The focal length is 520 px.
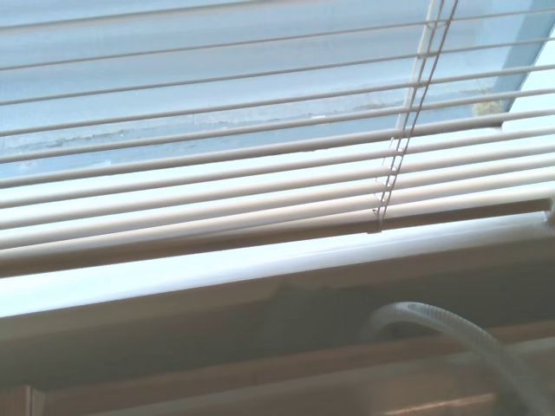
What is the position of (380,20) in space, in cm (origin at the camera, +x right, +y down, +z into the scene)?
(5.3, -10.7, 29.3)

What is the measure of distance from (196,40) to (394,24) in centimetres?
11.1

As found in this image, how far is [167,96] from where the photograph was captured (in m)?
0.314

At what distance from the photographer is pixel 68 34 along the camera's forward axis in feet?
0.875

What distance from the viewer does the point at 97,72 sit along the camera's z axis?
0.955ft

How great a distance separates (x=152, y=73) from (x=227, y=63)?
0.141 feet

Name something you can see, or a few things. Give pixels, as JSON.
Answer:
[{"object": "spout", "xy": [468, 338]}]

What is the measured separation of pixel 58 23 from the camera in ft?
0.855

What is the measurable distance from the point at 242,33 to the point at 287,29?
0.082 ft

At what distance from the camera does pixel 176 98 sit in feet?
1.038

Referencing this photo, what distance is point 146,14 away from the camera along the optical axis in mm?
264

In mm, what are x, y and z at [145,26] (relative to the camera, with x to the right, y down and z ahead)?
(-72, -95, 270)

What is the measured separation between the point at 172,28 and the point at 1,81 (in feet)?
0.327

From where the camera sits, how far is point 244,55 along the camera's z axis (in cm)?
29.8

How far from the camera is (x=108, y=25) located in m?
0.266
